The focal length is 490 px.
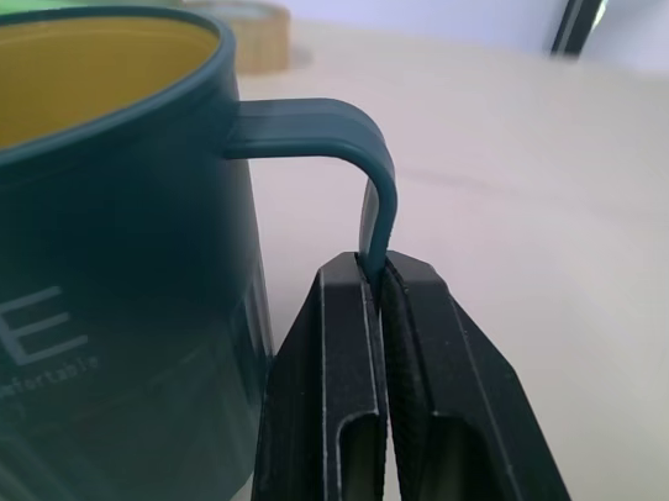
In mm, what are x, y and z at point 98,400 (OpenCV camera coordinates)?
(-39, 25, 78)

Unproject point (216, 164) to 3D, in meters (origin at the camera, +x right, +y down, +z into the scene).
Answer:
(-0.018, -0.013, 0.075)

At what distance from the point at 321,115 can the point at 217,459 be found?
73 millimetres

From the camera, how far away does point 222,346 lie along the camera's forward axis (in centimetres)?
9.2

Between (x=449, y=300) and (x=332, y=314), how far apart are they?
17mm

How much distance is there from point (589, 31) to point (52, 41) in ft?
2.521

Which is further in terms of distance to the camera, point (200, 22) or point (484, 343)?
point (200, 22)

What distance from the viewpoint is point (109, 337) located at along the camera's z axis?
0.238 ft

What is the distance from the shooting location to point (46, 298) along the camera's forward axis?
6.3 centimetres

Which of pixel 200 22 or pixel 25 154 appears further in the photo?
pixel 200 22

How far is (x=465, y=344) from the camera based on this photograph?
0.216 ft

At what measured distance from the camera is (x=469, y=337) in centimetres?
6.7

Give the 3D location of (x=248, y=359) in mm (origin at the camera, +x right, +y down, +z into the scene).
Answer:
(-18, 23, 101)

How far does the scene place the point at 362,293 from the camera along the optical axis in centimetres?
7.7

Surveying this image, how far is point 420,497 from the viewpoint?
66 millimetres

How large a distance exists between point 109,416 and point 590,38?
0.834 meters

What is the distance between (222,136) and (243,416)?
0.197ft

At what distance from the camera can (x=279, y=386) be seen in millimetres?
64

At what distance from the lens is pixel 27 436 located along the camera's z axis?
76 millimetres
